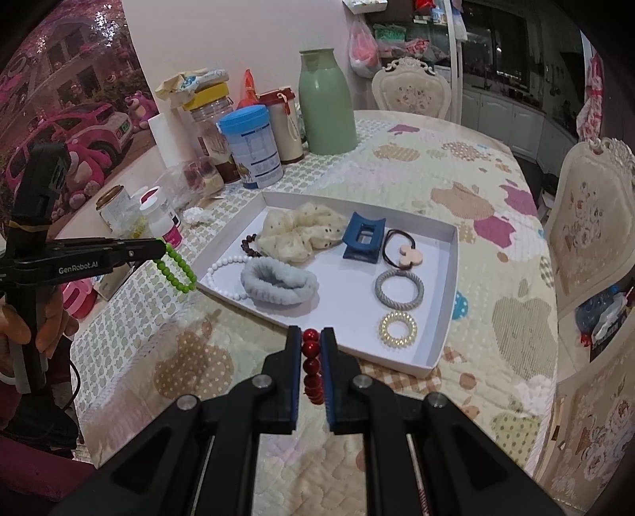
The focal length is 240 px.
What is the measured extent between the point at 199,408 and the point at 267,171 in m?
0.495

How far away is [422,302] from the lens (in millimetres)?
260

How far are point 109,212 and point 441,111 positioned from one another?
1622 mm

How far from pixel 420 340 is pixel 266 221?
0.837 ft

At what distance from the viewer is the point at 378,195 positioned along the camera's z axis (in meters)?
0.411

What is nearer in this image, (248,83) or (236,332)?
(236,332)

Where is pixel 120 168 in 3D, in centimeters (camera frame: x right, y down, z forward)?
(-44.7, -24.7, 42.0)

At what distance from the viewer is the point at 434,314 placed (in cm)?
24.7

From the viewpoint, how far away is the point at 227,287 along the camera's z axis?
1.084 feet

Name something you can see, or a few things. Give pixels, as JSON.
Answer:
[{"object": "red bead bracelet", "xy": [312, 357]}]

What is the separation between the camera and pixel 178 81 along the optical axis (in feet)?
1.158

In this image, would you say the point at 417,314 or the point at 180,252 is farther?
the point at 180,252

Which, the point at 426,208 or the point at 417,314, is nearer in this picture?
the point at 417,314

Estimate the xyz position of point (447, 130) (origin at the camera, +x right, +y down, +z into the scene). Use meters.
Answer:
(0.468, -0.468, 0.605)

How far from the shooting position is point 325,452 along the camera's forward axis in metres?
0.180

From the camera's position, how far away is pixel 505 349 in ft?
0.643

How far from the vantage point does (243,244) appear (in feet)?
1.221

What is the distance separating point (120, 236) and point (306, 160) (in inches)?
18.69
